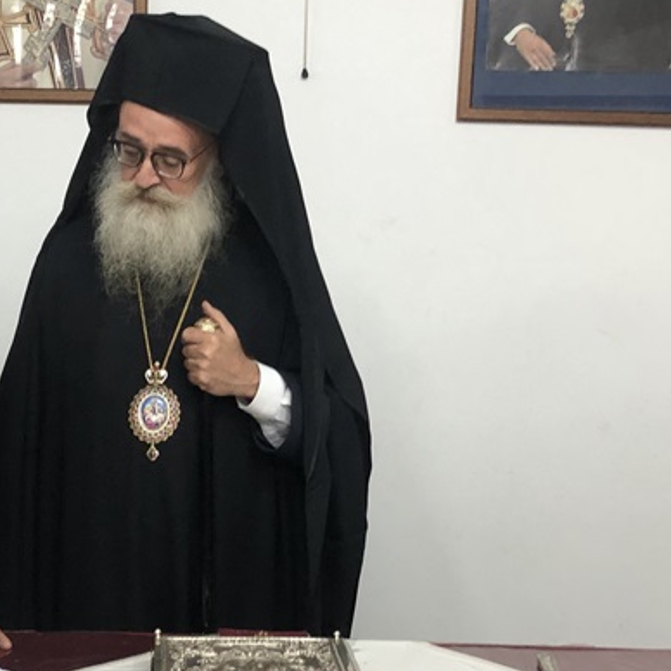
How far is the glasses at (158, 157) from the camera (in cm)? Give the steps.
Opposite edges: (108, 155), (210, 157)
Real size ≈ 16.3 cm
Size in pixels = √((210 − 108)² + (157 − 155)²) = 102 px
Focal length ≈ 1490 px
Distance = focal length × real size / size in pixels = 1490 × 16.3 / 102 = 238.1 cm
